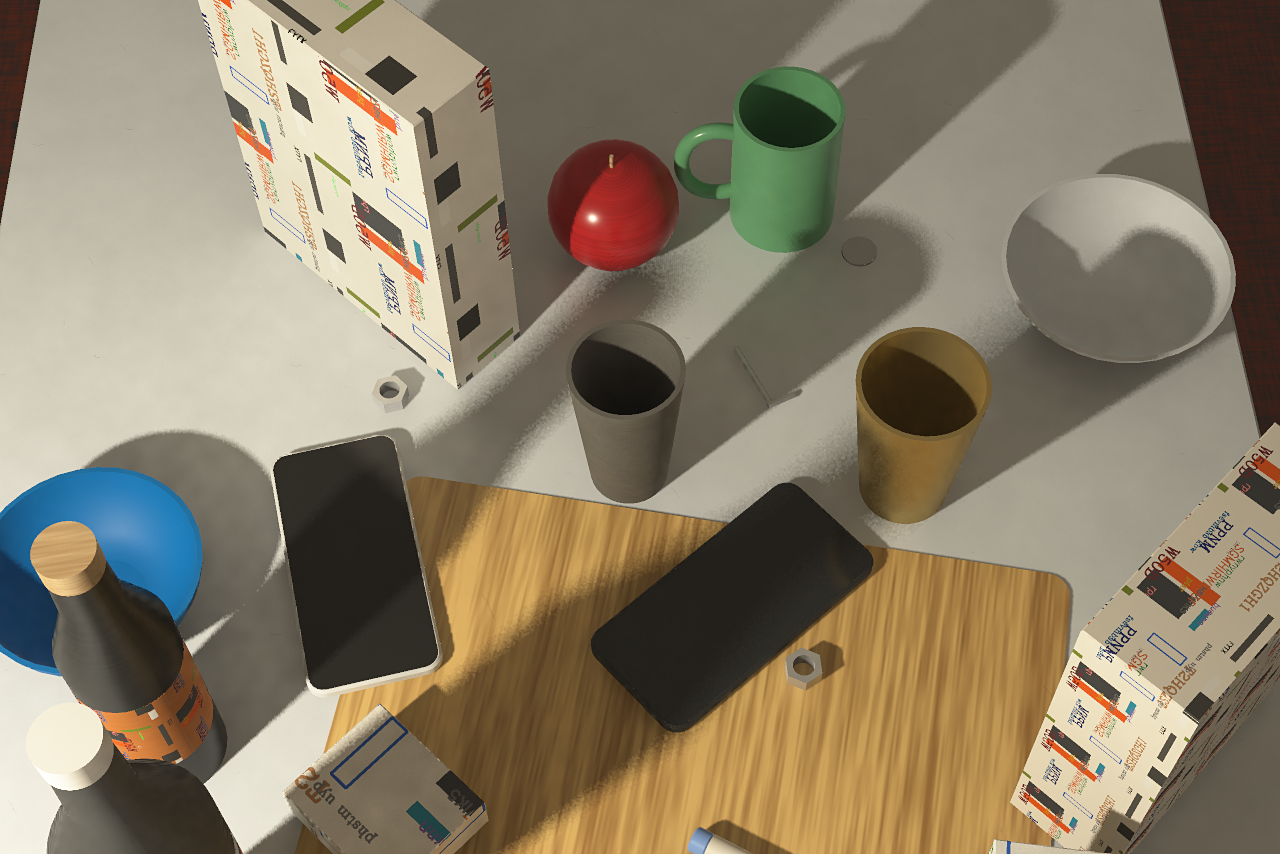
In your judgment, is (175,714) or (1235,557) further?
(175,714)

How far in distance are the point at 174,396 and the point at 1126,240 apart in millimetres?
609

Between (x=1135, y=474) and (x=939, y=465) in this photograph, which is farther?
(x=1135, y=474)

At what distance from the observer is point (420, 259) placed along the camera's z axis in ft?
3.628

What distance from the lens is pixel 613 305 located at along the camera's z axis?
1237 millimetres

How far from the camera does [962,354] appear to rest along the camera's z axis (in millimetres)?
1087

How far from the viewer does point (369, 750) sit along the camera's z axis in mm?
1049

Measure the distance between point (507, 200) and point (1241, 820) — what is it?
59.4 cm

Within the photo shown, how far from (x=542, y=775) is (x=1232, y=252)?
1.572 metres

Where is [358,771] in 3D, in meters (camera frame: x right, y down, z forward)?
(-0.150, 0.184, 1.043)

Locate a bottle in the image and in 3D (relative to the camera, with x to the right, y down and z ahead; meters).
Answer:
(126, 656), at (-0.247, 0.111, 0.940)

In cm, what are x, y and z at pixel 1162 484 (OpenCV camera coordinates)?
(31.2, 3.4, 116.3)

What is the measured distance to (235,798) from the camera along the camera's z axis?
1.067 meters

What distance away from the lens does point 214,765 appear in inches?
42.12

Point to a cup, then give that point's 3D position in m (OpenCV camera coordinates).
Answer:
(626, 385), at (-0.008, -0.024, 1.140)

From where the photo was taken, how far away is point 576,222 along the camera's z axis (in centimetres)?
119.9

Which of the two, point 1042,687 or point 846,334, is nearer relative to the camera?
point 1042,687

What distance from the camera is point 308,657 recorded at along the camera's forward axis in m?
1.100

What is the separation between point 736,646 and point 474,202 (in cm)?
28.9
